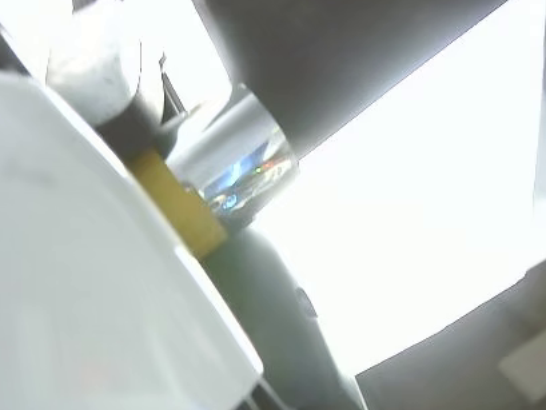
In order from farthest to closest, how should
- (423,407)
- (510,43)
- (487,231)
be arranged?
(423,407), (487,231), (510,43)

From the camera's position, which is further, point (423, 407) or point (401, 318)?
point (423, 407)

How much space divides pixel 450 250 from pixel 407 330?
0.15 meters

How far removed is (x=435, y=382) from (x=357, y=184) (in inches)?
64.54

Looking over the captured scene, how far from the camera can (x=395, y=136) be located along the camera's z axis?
18.67 inches

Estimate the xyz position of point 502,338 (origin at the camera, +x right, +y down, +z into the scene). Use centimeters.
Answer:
(96.1, 55.7, 179.2)

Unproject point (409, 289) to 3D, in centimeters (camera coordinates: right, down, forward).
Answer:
(19.2, 11.9, 61.8)

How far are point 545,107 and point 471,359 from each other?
5.135 feet

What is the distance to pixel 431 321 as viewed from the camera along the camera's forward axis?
26.79 inches

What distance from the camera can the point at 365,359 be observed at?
2.245 feet

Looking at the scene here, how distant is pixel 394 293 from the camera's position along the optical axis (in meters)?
0.61

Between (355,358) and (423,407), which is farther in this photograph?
(423,407)

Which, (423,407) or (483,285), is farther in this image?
(423,407)

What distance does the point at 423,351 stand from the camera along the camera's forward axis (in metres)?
1.85

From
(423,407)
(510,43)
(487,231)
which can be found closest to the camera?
(510,43)

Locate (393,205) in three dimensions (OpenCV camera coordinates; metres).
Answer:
(0.141, 0.001, 0.526)

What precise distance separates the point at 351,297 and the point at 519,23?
0.36m

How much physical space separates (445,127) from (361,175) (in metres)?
0.10

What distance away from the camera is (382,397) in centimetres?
184.1

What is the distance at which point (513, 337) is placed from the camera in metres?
1.78

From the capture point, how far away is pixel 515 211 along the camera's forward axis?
59.7 cm

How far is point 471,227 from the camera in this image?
0.59 m

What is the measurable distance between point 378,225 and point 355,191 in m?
0.06
